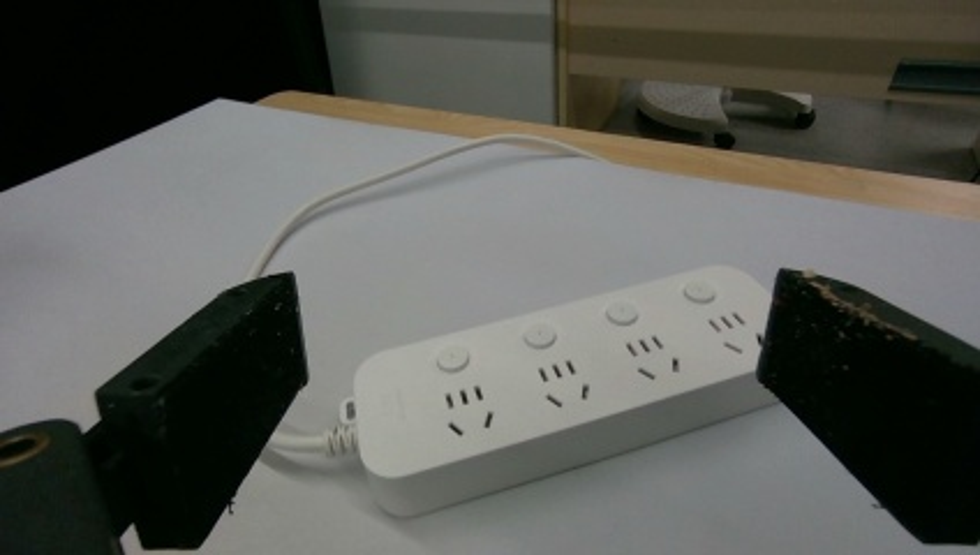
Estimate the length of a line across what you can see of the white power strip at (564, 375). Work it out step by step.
Actual size ≈ 7.1 cm
Edge pixels: (548, 311), (587, 461)
Apparent size = sqrt((587 - 548)^2 + (461 - 311)^2) = 155 px
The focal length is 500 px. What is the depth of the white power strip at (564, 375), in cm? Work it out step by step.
Depth = focal length * actual size / apparent size = 500 * 7.1 / 155 = 22.9 cm
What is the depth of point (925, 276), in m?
0.29
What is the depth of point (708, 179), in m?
0.39
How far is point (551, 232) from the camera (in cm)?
35.4
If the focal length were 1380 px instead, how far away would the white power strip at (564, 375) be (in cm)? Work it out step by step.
Depth = focal length * actual size / apparent size = 1380 * 7.1 / 155 = 63.2 cm
